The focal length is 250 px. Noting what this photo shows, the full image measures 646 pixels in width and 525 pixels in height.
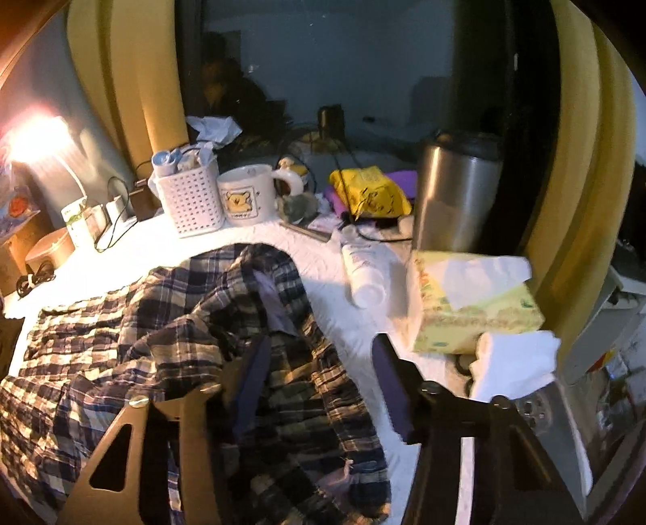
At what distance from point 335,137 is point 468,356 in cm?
47.7

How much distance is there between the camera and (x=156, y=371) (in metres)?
0.116

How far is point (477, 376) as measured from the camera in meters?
0.148

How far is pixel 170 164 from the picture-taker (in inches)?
11.79

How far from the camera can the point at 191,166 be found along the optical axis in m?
0.319

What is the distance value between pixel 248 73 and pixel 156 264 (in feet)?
1.277

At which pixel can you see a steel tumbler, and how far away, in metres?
(456,194), 0.199 metres

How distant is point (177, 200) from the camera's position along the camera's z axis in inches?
13.52

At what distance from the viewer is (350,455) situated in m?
0.123

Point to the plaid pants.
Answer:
(170, 323)

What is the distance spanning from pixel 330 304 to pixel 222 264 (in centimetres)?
12.1

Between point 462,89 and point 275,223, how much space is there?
61.1 cm

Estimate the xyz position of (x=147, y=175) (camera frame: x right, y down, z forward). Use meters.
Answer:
(-0.345, -0.199, 0.378)

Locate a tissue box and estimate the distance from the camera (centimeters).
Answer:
(472, 303), 16.5 centimeters

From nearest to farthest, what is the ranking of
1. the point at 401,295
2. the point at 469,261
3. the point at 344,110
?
the point at 469,261 → the point at 401,295 → the point at 344,110

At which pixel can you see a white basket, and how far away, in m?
(189, 201), 0.350 m

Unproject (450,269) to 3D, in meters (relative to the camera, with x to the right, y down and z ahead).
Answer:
(0.108, -0.005, 0.187)

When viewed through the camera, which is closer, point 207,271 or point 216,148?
point 207,271

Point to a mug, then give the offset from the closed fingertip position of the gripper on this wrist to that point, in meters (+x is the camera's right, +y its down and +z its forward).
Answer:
[246,194], offset (-0.118, -0.165, 0.237)

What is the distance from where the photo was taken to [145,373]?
0.115m

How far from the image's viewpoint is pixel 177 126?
33.5cm

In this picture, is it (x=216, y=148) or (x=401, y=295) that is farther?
(x=216, y=148)
